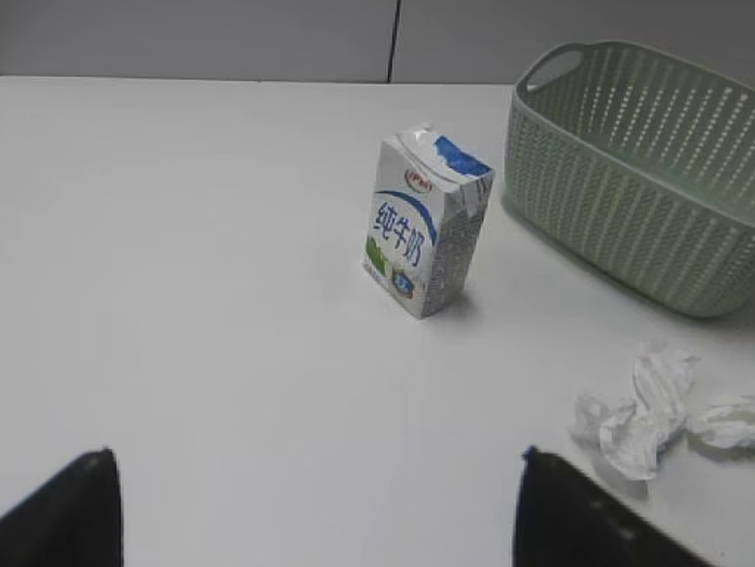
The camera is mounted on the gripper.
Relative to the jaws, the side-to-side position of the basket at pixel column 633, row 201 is 20.5 centimetres right.
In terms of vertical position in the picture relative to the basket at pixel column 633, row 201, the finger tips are further down.
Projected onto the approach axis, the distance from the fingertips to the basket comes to 36.1 centimetres.
